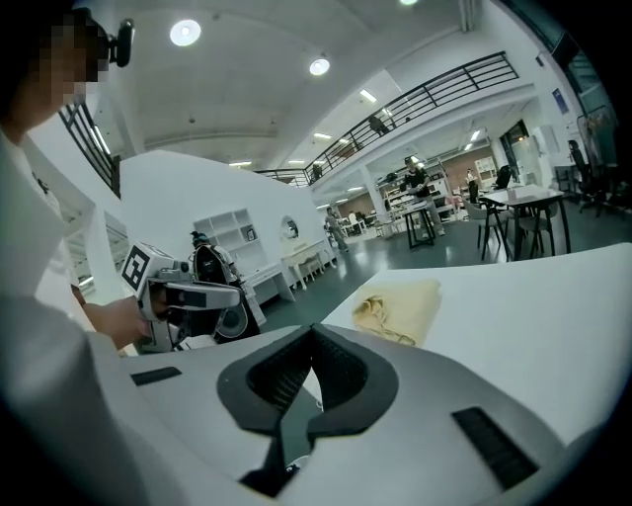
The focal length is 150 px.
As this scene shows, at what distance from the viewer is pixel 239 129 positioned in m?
4.72

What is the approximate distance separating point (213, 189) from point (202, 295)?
2960 mm

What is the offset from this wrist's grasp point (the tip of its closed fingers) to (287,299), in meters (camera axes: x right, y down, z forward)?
(-0.491, 0.906, 2.666)

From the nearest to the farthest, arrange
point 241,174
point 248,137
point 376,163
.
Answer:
point 241,174 → point 376,163 → point 248,137

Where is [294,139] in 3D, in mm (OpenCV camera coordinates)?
(-882, -5137, 6020)

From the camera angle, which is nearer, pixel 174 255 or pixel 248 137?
pixel 174 255

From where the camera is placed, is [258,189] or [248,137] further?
[248,137]

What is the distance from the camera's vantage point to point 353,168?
4580 mm

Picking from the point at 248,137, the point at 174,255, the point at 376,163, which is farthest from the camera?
the point at 248,137

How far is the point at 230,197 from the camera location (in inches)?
99.04

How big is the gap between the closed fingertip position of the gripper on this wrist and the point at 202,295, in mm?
147

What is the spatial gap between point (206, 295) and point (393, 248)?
3.66 metres

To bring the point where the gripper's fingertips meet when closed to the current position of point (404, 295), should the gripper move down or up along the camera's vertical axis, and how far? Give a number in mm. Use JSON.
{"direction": "down", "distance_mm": 86}

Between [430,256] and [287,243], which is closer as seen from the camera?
[430,256]

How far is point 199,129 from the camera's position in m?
3.75

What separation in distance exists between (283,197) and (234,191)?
118.6 cm

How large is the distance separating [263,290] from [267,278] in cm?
69.3

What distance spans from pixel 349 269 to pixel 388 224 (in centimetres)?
231.0

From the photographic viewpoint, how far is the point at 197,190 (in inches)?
83.05

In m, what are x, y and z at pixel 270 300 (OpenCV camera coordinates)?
(-0.921, 1.074, 3.001)

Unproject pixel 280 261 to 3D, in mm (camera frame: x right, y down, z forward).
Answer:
(-682, 235, 3059)

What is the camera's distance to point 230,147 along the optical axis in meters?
5.50

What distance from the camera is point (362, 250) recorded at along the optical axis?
4173 millimetres

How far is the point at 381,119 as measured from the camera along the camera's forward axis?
11.922ft

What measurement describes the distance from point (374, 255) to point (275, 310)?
2.46 meters

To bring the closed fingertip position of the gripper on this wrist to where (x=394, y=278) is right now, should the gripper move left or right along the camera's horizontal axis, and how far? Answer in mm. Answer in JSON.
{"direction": "right", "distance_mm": 361}

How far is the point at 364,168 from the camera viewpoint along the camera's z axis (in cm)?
429.7
